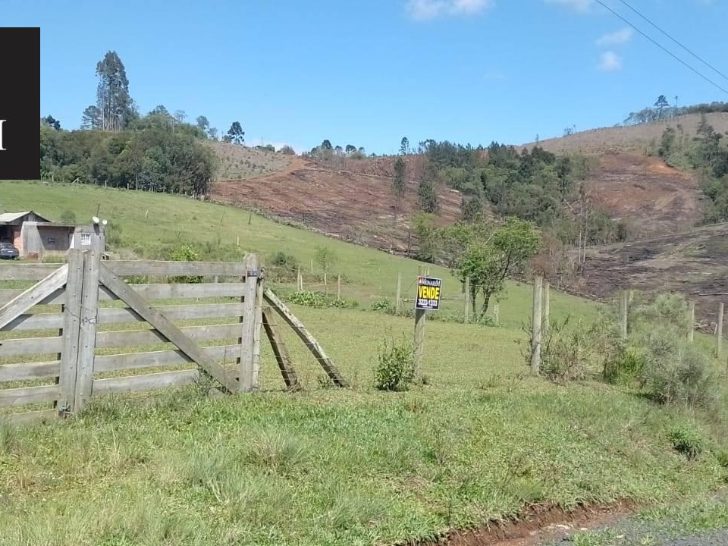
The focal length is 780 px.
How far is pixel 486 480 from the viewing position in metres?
6.81

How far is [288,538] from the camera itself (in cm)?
505

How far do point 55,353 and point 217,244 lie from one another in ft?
137

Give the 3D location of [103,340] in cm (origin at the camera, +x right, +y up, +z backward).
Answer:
(-247, -64, -736)

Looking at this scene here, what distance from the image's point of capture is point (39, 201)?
5995 cm

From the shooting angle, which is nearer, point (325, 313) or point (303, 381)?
point (303, 381)

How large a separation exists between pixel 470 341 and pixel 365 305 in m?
14.5

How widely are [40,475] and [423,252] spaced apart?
205 ft

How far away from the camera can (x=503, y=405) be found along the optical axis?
9.59m

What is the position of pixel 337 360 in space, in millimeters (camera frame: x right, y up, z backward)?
(-476, -1580, -14117)

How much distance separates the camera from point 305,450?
651 cm

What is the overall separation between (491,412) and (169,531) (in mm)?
5021

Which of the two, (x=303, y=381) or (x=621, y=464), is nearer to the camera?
(x=621, y=464)

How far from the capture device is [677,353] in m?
12.0

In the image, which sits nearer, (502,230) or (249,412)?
(249,412)

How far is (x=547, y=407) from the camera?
386 inches

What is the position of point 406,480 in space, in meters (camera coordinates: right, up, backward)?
(0.36, -1.74, -6.60)

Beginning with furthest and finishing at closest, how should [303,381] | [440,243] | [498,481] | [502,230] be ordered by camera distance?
[440,243] → [502,230] → [303,381] → [498,481]

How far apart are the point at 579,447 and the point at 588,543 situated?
2498mm

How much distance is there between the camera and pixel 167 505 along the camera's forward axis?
5.12 m

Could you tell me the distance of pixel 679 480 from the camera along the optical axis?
8.64 meters

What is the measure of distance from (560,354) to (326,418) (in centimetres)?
634

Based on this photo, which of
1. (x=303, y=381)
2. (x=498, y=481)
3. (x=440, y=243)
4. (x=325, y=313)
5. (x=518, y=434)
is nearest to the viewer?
(x=498, y=481)
